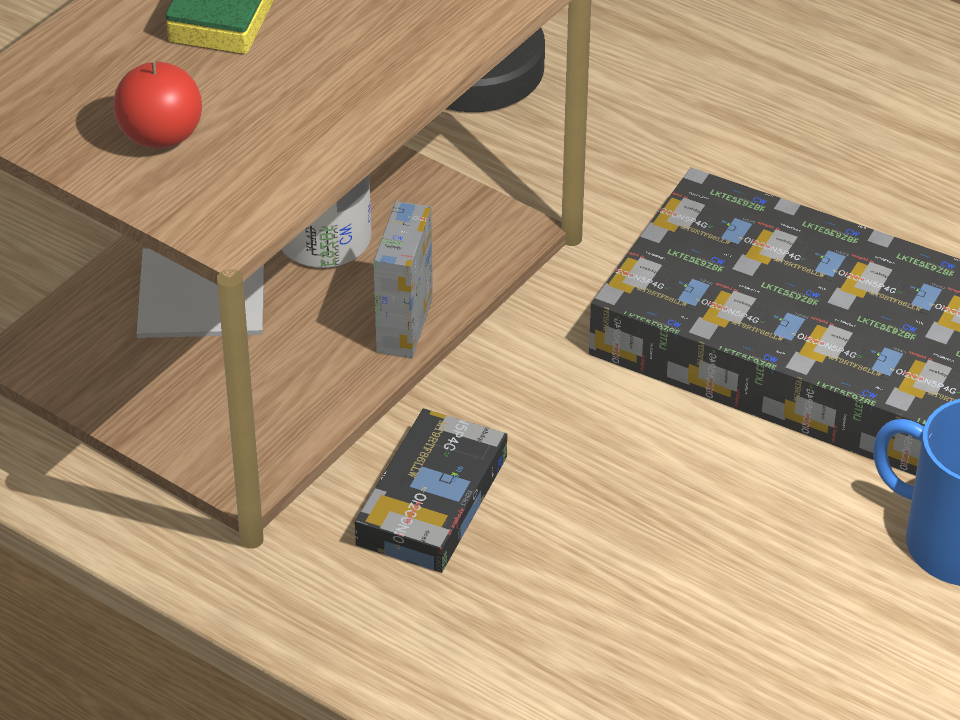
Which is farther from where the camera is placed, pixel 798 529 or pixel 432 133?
pixel 432 133

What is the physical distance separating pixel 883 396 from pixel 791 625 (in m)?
0.192

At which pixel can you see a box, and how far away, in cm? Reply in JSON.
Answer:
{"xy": [431, 490], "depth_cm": 195.9}

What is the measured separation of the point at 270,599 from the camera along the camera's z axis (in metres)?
1.922

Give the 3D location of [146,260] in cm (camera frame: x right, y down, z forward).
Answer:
(-26.0, -7.7, 214.3)

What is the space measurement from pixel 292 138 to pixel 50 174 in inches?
6.52

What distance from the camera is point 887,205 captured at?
87.31 inches

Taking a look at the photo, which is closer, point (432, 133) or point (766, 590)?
point (766, 590)

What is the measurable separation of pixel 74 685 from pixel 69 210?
30.40 inches

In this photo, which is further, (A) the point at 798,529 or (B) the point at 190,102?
(A) the point at 798,529

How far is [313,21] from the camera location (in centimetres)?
197.3

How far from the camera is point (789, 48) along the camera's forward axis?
236.1 centimetres

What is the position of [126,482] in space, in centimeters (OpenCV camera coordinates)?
(-25.7, 8.9, 200.0)

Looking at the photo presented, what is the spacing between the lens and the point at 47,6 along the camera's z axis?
2.400 metres

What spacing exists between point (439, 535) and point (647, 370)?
241 millimetres

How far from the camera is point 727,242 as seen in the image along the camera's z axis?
2.104 m

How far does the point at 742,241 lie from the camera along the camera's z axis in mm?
2104

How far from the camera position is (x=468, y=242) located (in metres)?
2.166
